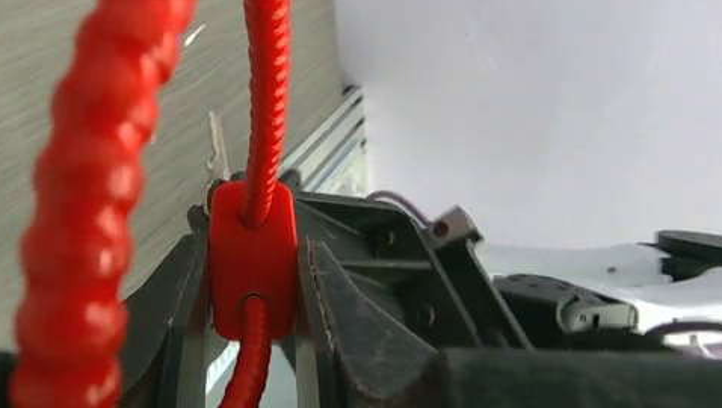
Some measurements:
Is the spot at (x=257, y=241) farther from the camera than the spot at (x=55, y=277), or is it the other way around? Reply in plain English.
Of the spot at (x=257, y=241) and the spot at (x=55, y=277), the one farther from the camera is the spot at (x=257, y=241).

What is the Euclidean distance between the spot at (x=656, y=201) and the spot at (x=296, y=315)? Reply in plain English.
The estimated distance from the spot at (x=296, y=315) to the spot at (x=656, y=201) is 733 millimeters.

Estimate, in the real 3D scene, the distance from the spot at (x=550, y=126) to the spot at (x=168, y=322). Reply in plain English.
In the real scene, the spot at (x=550, y=126) and the spot at (x=168, y=322) are separated by 728 millimeters, point to point.

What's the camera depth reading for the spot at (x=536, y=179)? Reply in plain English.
The distance between the camera and the spot at (x=536, y=179) comes out to 806 millimeters.

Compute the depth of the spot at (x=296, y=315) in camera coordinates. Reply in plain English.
Relative to the camera, the spot at (x=296, y=315) sits at a depth of 128 millimeters.

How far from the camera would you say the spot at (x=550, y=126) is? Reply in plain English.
The camera is separated from the spot at (x=550, y=126) by 771 millimeters.

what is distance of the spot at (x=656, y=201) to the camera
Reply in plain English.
The distance between the camera and the spot at (x=656, y=201) comes out to 779 millimeters.

